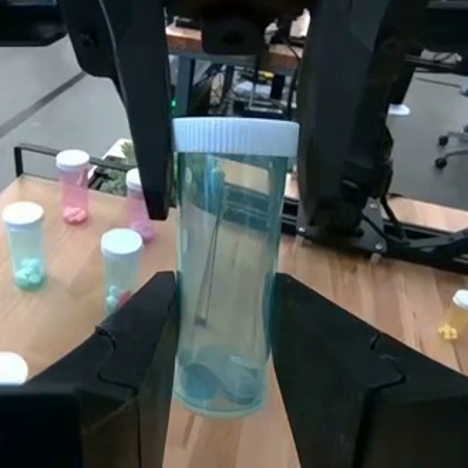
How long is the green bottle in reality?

Lengthwise, the green bottle comes in at around 2.6 inches.

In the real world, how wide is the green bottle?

To grasp the green bottle, the gripper must open about 0.9 inches.

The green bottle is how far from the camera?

From the lens, the green bottle is about 3.9 inches away.

